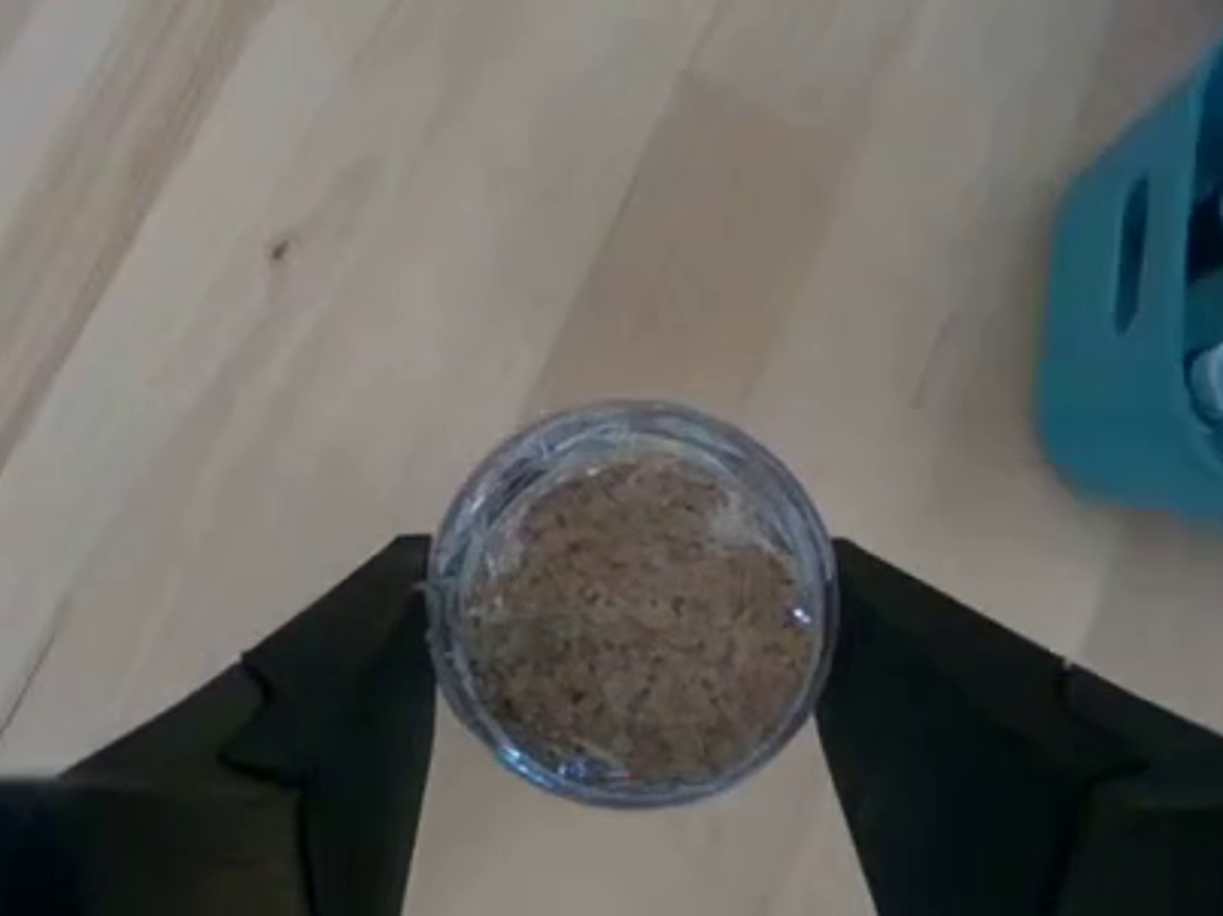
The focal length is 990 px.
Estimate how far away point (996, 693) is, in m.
0.070
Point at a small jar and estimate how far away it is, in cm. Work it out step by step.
Position in the image: (632, 577)
Edge pixels: (429, 605), (836, 605)
Apparent size = 836 - 429 = 407 px
Real size: about 3.7 cm
Depth = focal length * real size / apparent size = 990 * 3.7 / 407 = 9.0 cm
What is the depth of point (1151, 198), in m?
0.191
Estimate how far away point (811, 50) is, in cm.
24.3
